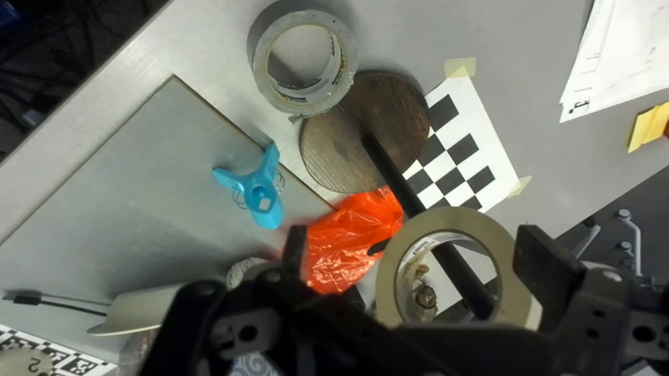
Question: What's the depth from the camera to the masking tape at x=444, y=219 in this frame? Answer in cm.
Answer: approximately 28.1 cm

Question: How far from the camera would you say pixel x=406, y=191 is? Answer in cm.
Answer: approximately 39.8 cm

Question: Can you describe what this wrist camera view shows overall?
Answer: The camera looks down on a cluttered grey work table with rolls of tape, a round dark wooden piece, a blue three-armed plastic object, crinkled orange-red plastic and a taped-down checkerboard sheet. Dark gripper parts fill the bottom of the view, and some papers lie near the upper right.

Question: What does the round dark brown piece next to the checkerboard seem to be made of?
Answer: Wood

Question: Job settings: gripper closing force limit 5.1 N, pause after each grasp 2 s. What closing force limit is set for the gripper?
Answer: The gripper's closing force limit is set to 5.1 N.

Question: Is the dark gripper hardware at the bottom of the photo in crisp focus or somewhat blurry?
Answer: Somewhat blurry

